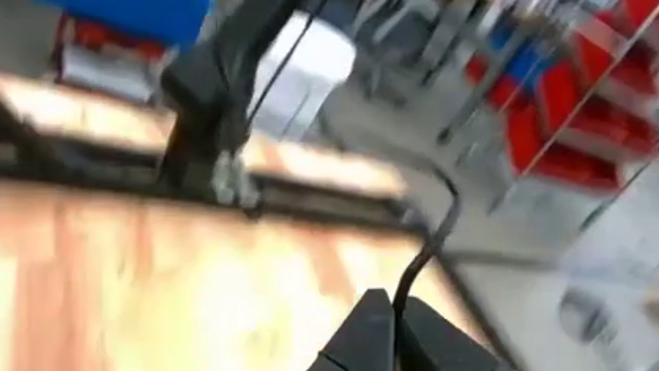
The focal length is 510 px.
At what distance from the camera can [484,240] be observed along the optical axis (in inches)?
105.63

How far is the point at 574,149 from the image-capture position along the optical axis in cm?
322.1

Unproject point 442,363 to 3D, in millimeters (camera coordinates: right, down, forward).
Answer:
(16, 26, 71)

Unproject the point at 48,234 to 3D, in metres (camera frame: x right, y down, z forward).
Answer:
(-0.250, 0.044, 0.457)

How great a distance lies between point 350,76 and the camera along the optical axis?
3.649m

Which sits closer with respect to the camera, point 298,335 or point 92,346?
point 92,346

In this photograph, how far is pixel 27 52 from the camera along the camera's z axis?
1991 millimetres

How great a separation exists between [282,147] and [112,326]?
1.378 ft

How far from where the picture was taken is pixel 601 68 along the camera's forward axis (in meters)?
2.749

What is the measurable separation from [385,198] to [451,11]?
3.310 metres

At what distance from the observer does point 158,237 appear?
516 mm

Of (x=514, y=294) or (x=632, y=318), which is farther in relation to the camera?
(x=632, y=318)

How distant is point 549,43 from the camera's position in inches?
123.16

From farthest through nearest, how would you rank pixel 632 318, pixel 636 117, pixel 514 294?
pixel 636 117, pixel 632 318, pixel 514 294

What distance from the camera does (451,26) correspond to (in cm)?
368.4

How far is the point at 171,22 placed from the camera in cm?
182.5

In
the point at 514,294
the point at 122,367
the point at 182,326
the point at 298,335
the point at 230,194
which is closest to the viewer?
the point at 122,367

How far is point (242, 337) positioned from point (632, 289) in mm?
3404

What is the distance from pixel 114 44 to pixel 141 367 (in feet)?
5.811

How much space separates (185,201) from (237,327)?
17.3 cm

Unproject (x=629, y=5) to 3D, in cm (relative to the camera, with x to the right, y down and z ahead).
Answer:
(157.2, -93.7, 268.0)

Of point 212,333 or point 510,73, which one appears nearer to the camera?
point 212,333

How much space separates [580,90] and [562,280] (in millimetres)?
1063
